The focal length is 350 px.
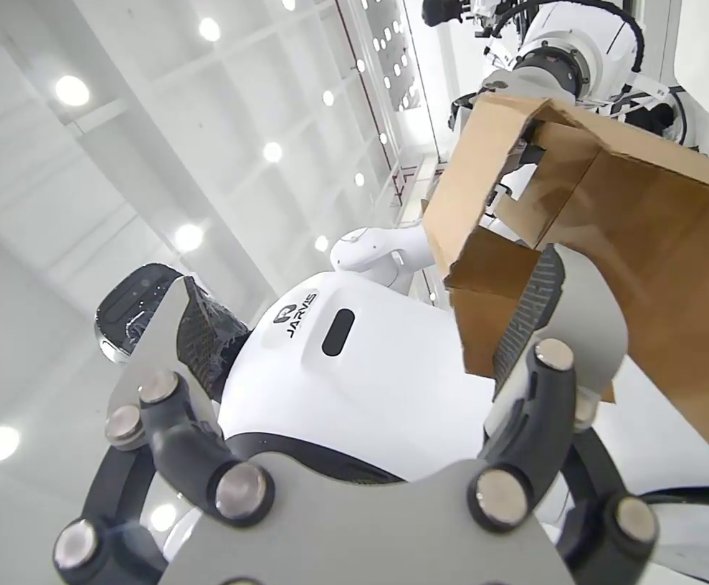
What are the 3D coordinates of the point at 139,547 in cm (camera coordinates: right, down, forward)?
(-4.4, 5.2, 7.3)

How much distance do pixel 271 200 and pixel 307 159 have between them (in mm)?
1078

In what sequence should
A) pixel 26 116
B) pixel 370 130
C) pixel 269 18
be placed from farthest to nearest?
pixel 370 130
pixel 269 18
pixel 26 116

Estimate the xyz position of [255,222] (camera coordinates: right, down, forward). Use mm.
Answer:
(-1437, -966, 4890)

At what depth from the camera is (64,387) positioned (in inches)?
132.86

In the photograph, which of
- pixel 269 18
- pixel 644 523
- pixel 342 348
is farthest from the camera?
pixel 269 18

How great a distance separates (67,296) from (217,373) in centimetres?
366.8

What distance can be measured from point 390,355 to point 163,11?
5.490 meters

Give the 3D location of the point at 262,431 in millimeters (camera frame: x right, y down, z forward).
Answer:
(-103, 151, 392)

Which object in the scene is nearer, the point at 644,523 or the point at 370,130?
the point at 644,523

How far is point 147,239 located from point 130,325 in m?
3.833

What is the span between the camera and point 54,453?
130.80 inches

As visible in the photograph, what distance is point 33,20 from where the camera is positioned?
10.157ft

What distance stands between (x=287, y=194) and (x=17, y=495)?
14.430 ft

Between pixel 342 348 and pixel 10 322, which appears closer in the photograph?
pixel 342 348

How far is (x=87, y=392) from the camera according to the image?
3513mm

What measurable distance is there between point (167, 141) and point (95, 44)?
1131mm

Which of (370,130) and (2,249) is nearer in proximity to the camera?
(2,249)

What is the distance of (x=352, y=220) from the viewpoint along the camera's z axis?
21.006 ft

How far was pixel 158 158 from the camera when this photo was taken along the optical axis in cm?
399.3

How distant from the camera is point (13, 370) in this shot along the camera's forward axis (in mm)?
3096

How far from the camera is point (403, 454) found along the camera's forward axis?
36.9 cm

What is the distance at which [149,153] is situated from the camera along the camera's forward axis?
3.973 metres
